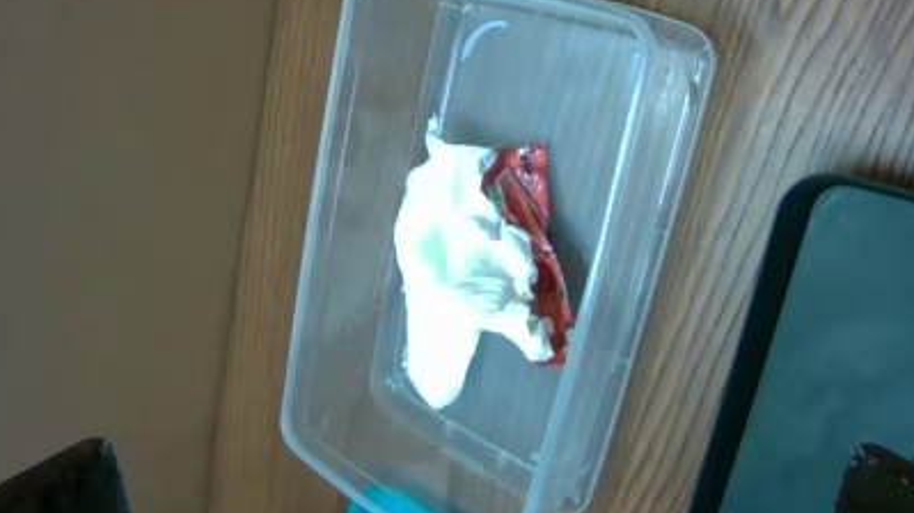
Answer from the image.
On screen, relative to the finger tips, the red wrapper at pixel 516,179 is higher.
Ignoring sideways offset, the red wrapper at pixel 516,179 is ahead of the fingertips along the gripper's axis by 0.361 metres.
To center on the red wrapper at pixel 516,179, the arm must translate right.
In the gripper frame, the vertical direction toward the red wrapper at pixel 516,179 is down.
